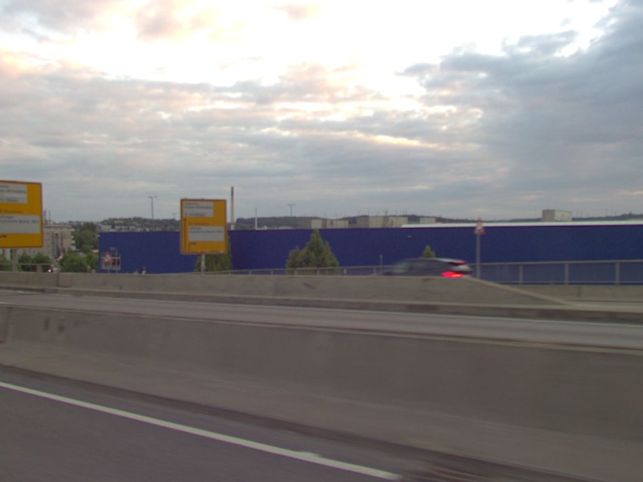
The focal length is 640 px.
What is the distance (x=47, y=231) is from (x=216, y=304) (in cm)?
1857

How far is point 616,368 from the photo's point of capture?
4.80m

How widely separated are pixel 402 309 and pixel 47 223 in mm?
25171

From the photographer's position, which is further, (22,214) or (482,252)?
(482,252)

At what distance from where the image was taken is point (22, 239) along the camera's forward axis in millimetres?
32942

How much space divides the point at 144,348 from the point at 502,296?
9497 millimetres

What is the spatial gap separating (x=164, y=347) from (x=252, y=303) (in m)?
11.0

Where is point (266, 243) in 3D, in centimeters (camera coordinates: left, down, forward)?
(629, 31, 7168)

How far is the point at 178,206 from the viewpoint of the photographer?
40895 millimetres

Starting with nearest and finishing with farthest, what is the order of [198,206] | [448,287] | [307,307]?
[448,287] → [307,307] → [198,206]

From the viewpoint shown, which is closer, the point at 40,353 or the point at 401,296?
the point at 40,353

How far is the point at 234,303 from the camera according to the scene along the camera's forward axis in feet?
62.5

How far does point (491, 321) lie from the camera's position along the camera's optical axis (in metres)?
13.9

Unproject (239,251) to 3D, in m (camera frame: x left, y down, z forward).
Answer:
(9.61, 1.22, 73.92)

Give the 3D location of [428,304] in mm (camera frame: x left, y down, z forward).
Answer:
(-2577, 1514, 15894)

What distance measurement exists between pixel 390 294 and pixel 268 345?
403 inches

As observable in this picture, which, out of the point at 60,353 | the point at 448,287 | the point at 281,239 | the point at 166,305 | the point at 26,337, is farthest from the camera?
the point at 281,239

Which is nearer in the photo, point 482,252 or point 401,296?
point 401,296

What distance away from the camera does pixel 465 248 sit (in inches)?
2323

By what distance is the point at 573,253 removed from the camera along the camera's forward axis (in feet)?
178

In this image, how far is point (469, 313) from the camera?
14723mm

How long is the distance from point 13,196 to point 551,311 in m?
28.4

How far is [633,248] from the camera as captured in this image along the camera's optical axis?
170 feet
